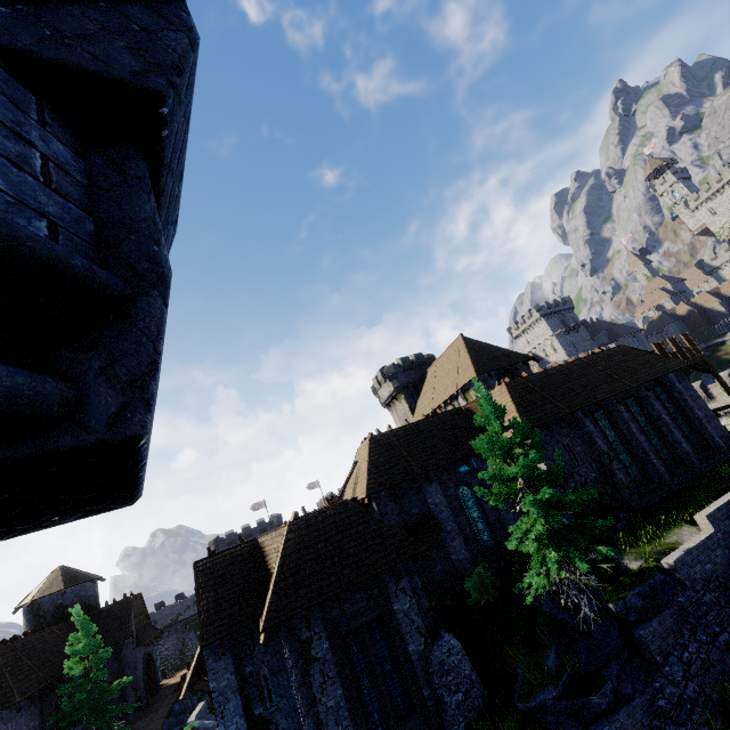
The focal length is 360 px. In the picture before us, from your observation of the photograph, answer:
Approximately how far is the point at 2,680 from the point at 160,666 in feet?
135

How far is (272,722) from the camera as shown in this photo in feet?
48.7

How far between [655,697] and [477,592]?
702cm

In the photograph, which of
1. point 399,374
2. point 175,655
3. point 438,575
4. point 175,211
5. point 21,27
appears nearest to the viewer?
point 21,27

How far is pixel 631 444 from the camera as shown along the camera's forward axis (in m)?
21.6

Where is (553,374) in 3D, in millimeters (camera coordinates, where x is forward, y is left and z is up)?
(24406, -12623, -648)

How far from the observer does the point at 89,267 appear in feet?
3.69

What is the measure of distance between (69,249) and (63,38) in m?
0.91

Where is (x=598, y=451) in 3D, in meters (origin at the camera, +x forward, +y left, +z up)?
(20.95, -13.39, -4.94)

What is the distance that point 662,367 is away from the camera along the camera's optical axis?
2528 cm

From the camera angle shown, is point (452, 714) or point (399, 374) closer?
point (452, 714)

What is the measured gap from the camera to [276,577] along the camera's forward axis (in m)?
14.8

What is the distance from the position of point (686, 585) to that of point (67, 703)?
113 feet

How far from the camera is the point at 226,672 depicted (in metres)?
15.0

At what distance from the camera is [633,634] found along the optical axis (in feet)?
42.4

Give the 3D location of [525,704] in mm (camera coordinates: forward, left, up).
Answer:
(11906, -5228, -11069)

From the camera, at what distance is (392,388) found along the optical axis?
47.6 metres

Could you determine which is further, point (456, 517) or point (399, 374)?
point (399, 374)

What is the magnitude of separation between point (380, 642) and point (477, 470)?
10.7 m

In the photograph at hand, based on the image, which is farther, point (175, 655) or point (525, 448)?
point (175, 655)

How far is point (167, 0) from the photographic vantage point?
1.86 m

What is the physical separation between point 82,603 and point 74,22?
1855 inches

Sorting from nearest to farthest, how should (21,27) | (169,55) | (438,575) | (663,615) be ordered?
1. (21,27)
2. (169,55)
3. (663,615)
4. (438,575)
